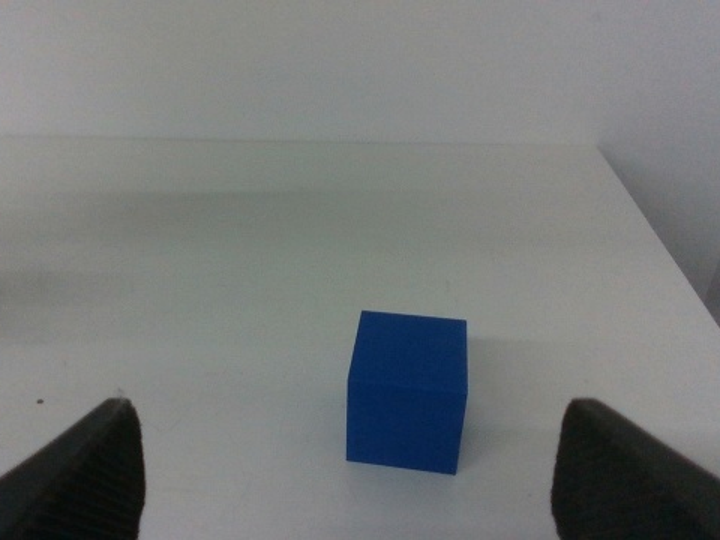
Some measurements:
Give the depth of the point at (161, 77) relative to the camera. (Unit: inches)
23.7 inches

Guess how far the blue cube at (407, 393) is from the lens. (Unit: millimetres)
280 millimetres

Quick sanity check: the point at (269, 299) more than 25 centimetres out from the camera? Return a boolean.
true

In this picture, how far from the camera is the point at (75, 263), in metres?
0.442 metres

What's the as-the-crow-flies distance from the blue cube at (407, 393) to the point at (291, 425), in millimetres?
79 millimetres

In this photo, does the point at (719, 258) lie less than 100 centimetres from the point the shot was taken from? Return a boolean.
true

